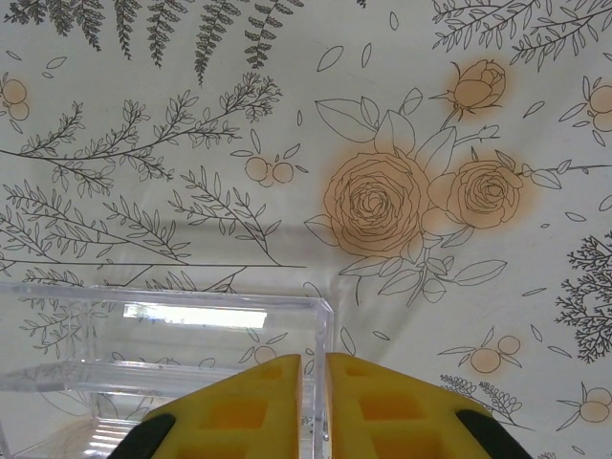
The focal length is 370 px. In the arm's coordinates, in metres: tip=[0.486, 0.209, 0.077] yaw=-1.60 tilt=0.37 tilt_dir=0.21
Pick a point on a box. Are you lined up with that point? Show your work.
Box: at (141, 348)
Going straight down, the gripper lands at: (324, 308)
Offset right in the image ≈ -0.079 m
Offset up in the image ≈ -0.019 m
Image right, in the arm's axes = (cos(yaw), sin(yaw)) = (cos(-1.60), sin(-1.60)) = (-0.029, -1.000)
Image up, in the arm's axes = (-sin(yaw), cos(yaw)) = (1.000, -0.029)
Move = offset right × image right + offset up × image up = -0.079 × (-0.029, -1.000) + (-0.019) × (1.000, -0.029) = (-0.017, 0.080) m
Goal = tip + move = (0.486, 0.209) + (-0.017, 0.080) = (0.469, 0.289) m
Length of the move = √((-0.017)² + 0.080²) = 0.082 m
Lined up (within 0.02 m)? 0.082 ≥ 0.02, so no
